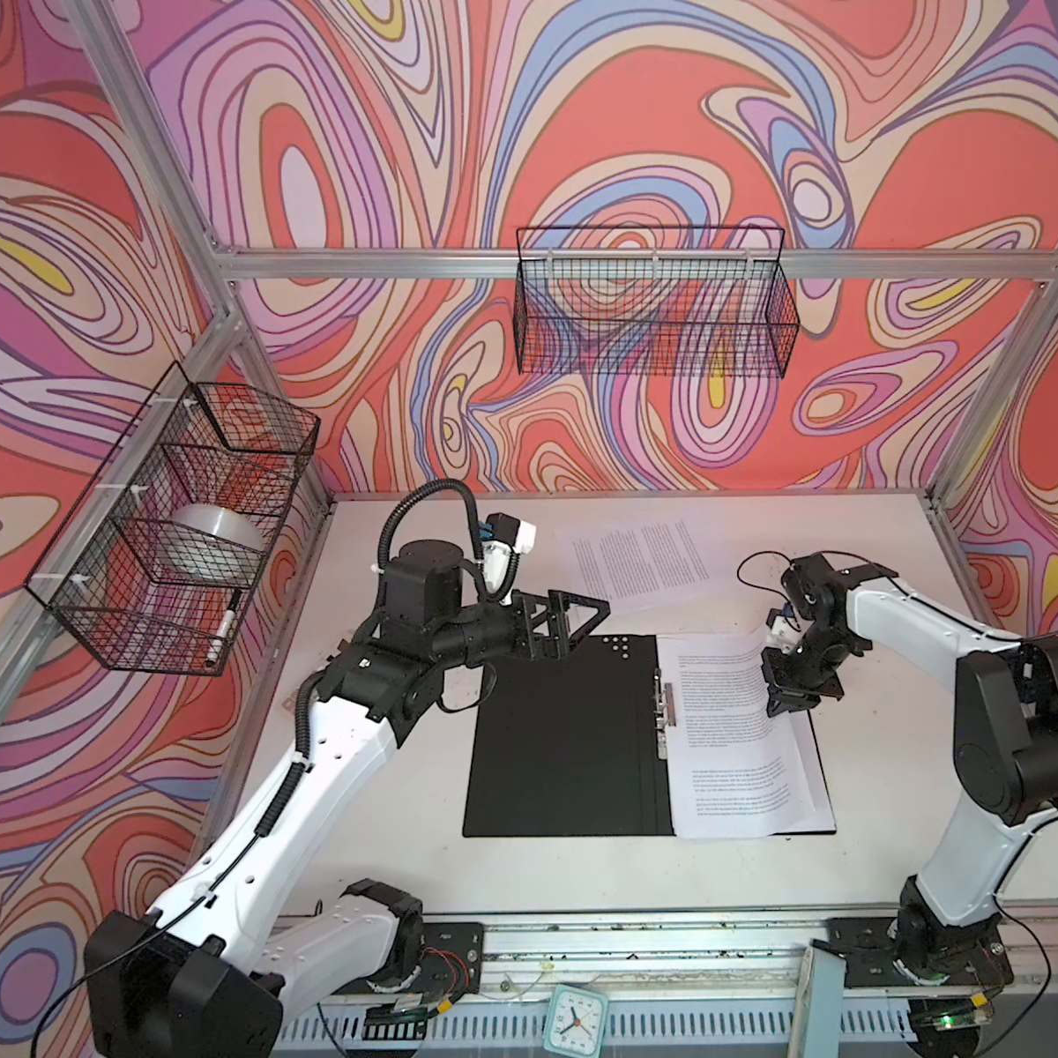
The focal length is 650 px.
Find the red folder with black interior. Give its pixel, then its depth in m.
(577, 742), 0.919 m
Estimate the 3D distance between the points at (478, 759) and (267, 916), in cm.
48.4
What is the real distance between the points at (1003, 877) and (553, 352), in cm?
90.4
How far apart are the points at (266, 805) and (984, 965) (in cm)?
78.9
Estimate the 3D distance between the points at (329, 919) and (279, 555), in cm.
70.7
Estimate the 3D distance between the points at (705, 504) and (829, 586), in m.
0.57
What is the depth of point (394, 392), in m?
1.11
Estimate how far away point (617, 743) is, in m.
0.92
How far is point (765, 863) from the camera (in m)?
0.82
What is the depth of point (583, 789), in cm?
87.6
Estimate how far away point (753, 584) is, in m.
0.90
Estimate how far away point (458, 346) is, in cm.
104.4
